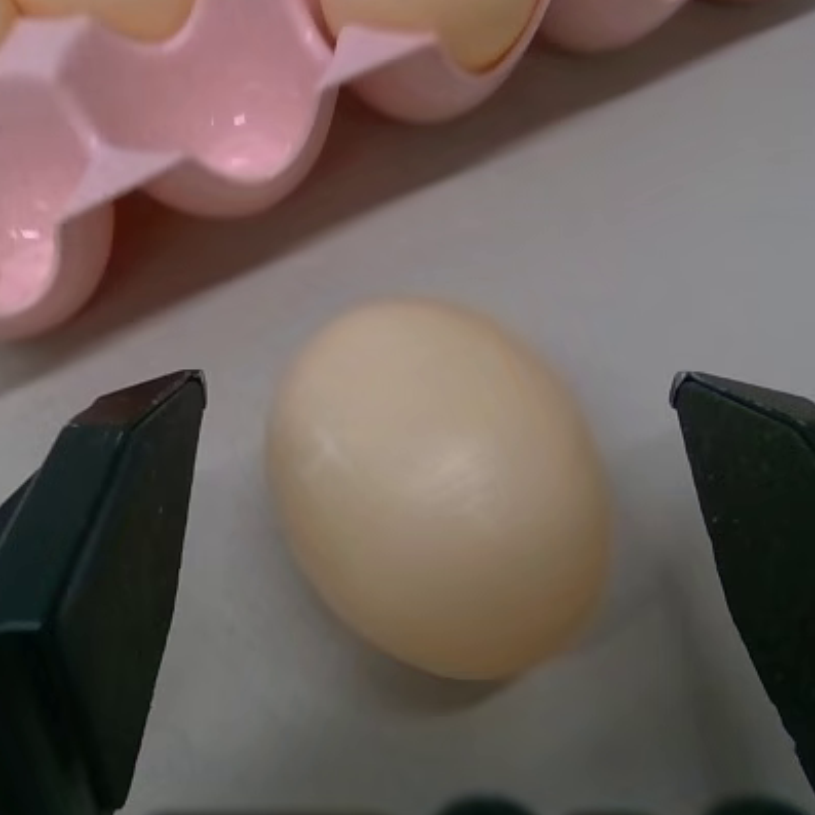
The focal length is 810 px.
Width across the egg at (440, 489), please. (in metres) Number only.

0.037

